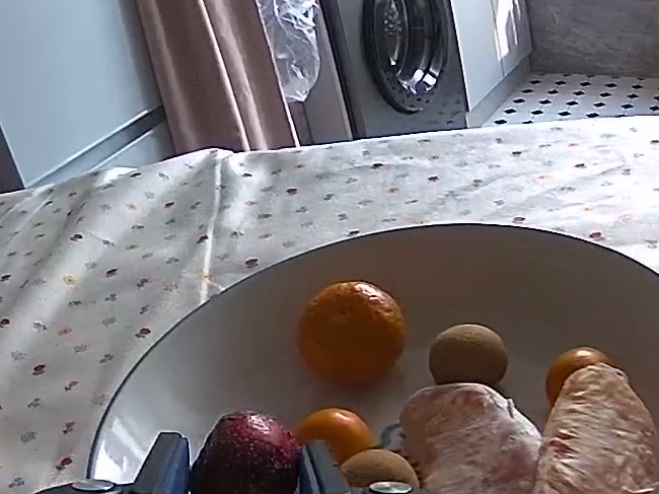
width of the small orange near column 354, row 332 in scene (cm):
4.0
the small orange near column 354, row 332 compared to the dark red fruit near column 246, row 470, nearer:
dark red fruit
